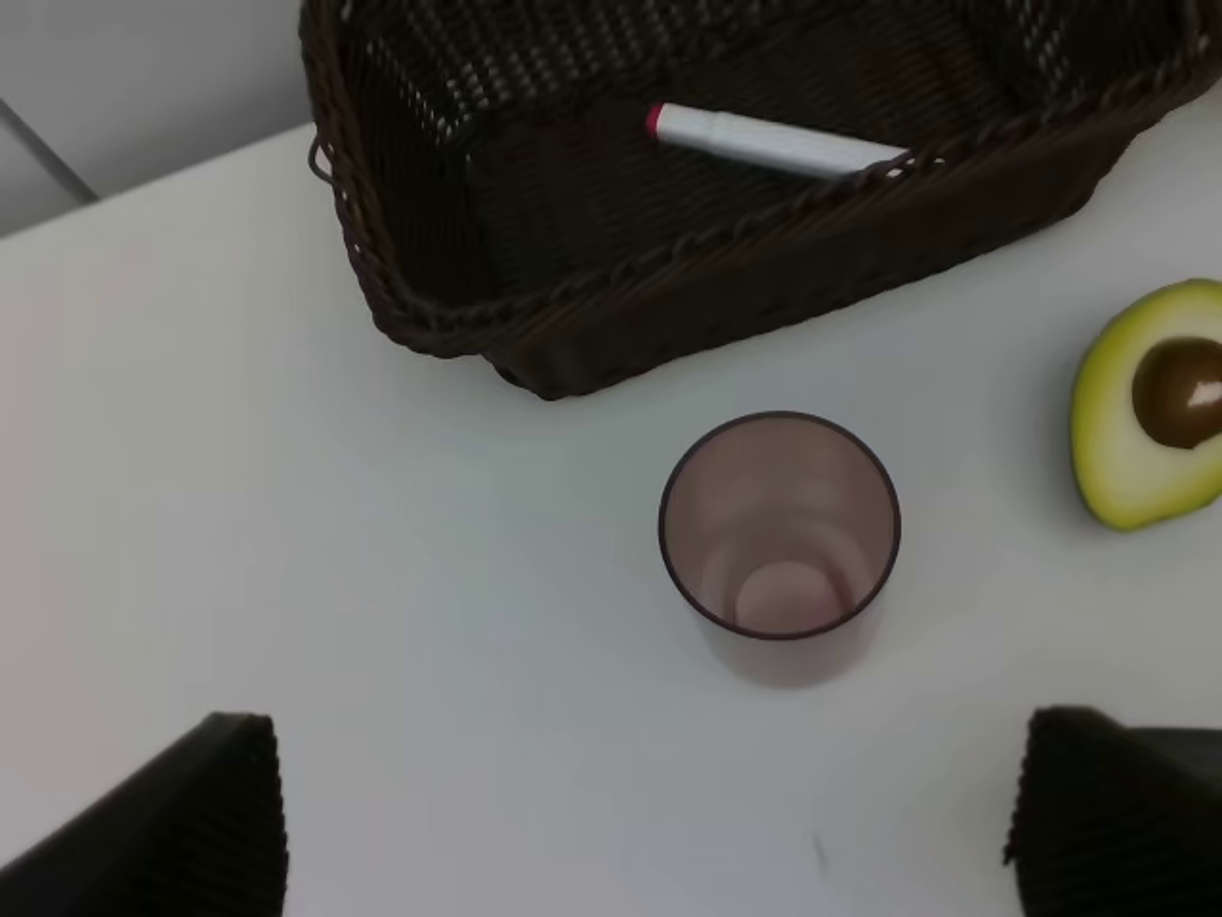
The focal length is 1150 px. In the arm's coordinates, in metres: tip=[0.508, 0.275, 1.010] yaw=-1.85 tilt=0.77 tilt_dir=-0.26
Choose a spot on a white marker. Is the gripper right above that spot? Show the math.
White marker: pixel (776, 140)
Going straight down, the gripper lands at: (650, 863)
Gap right in the picture ≈ 0.056 m
Gap up in the picture ≈ 0.279 m
Picture right, in the arm's axes = (cos(yaw), sin(yaw)) = (cos(-1.85), sin(-1.85)) = (-0.276, -0.961)
Picture up, in the arm's axes = (-sin(yaw), cos(yaw)) = (0.961, -0.276)
Move = gap right * picture right + gap up * picture up = 0.056 * (-0.276, -0.961) + 0.279 * (0.961, -0.276) = (0.253, -0.131) m
New position = tip + move = (0.508, 0.275) + (0.253, -0.131) = (0.761, 0.144) m
Distance to move = sqrt(0.253^2 + (-0.131)^2) = 0.285 m
Lined up (within 0.02 m)? 0.285 >= 0.02, so no
